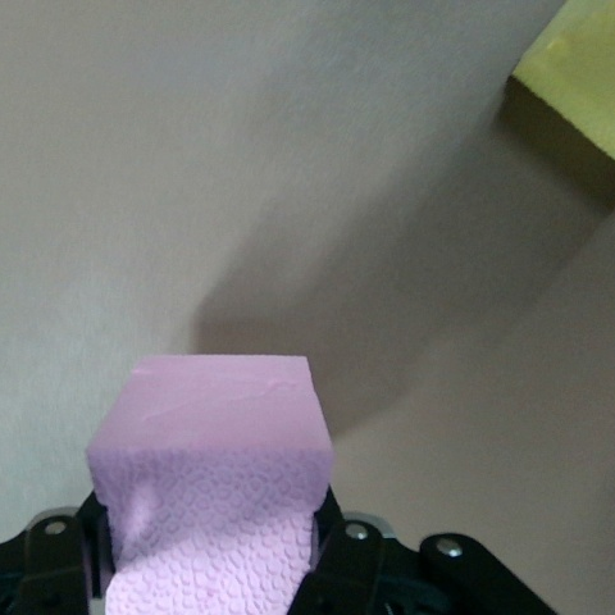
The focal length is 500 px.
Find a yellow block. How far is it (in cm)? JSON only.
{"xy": [591, 64], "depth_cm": 15.3}
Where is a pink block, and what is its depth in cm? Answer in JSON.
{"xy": [212, 451], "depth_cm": 11.6}
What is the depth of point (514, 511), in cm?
22.0
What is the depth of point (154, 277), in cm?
20.8
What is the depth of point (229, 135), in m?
0.20
